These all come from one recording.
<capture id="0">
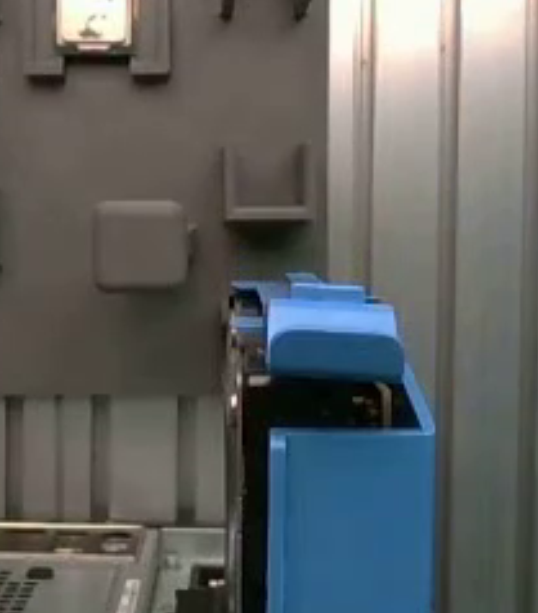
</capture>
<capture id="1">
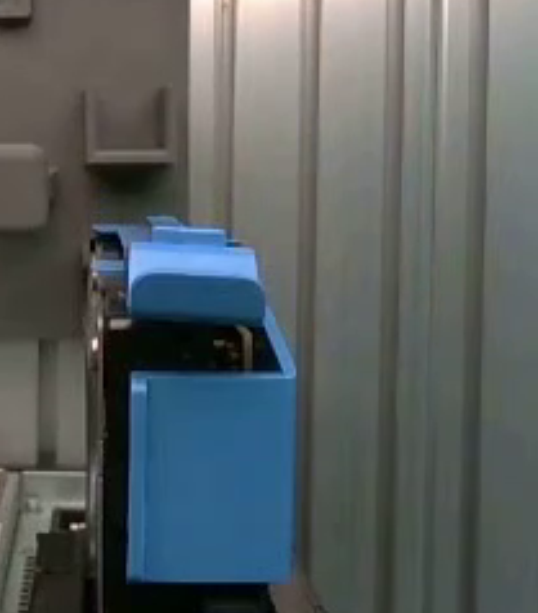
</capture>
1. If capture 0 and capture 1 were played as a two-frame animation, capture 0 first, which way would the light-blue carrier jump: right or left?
left
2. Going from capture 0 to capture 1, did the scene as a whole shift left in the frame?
yes
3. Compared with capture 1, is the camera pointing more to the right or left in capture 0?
left
